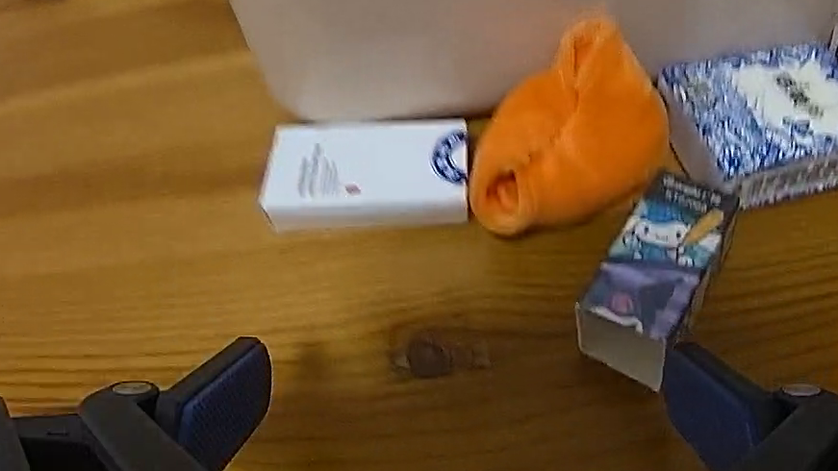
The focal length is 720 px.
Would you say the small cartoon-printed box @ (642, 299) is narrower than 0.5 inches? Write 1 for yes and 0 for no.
0
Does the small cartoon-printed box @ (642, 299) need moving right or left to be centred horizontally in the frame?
Left
